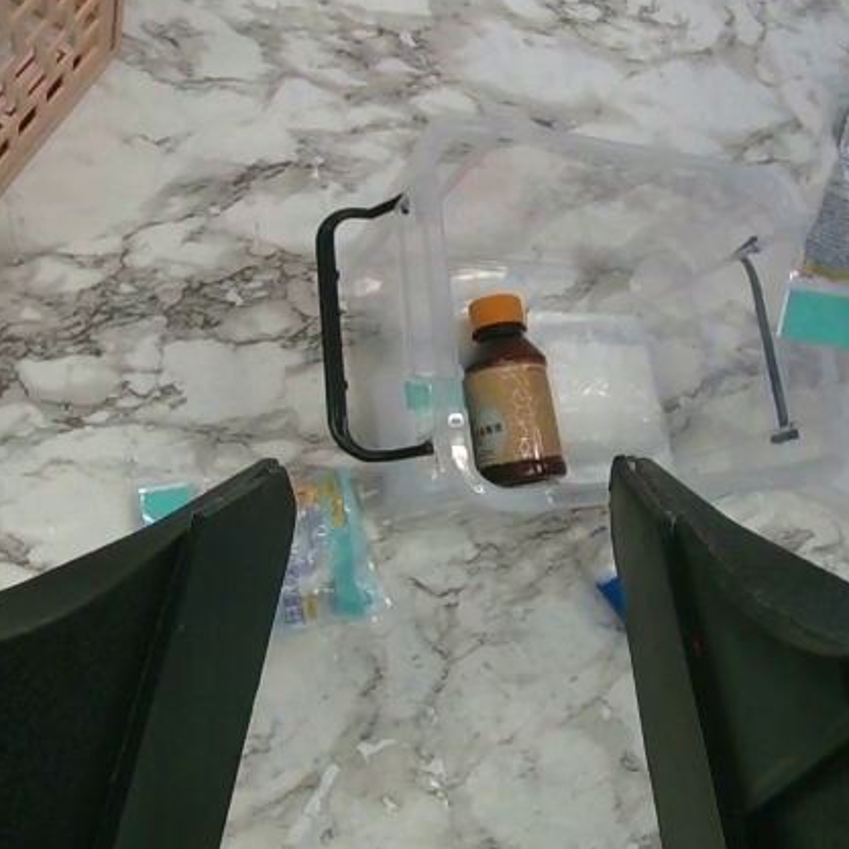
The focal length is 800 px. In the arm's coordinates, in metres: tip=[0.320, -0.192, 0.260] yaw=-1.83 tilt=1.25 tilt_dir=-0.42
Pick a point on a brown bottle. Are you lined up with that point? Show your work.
Brown bottle: pixel (510, 395)
Going straight down, the gripper lands at: (226, 581)
Offset right in the picture: about 0.122 m
Offset up in the picture: about 0.091 m
Picture right, in the arm's axes = (cos(yaw), sin(yaw)) = (cos(-1.83), sin(-1.83)) = (-0.256, -0.967)
Picture up, in the arm's axes = (-sin(yaw), cos(yaw)) = (0.967, -0.256)
Move = offset right * picture right + offset up * picture up = 0.122 * (-0.256, -0.967) + 0.091 * (0.967, -0.256) = (0.057, -0.141) m
Goal = tip + move = (0.320, -0.192) + (0.057, -0.141) = (0.377, -0.333) m
Length of the move = sqrt(0.057^2 + (-0.141)^2) = 0.152 m
Lined up (within 0.02 m)? 0.152 >= 0.02, so no
